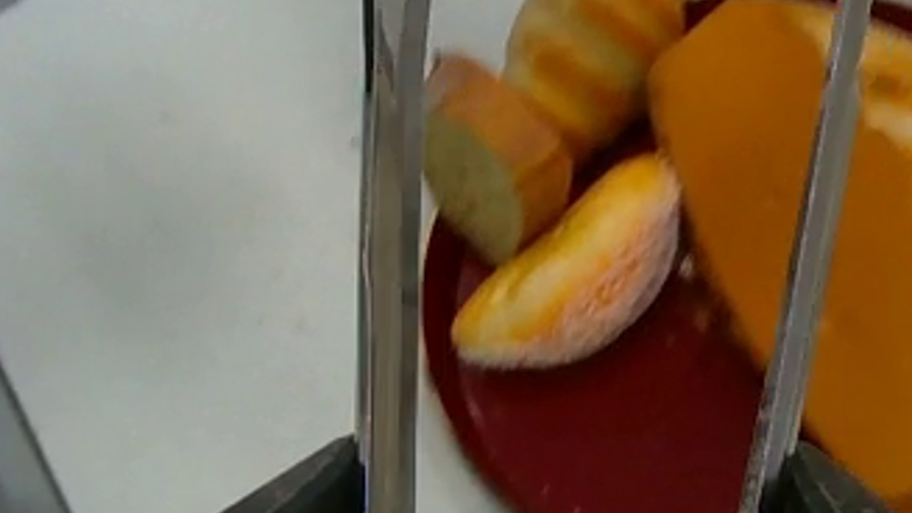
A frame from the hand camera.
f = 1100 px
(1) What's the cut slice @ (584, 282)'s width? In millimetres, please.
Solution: 49 millimetres
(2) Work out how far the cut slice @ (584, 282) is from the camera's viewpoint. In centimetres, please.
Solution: 44.0 centimetres
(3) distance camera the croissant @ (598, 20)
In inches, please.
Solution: 18.8 inches
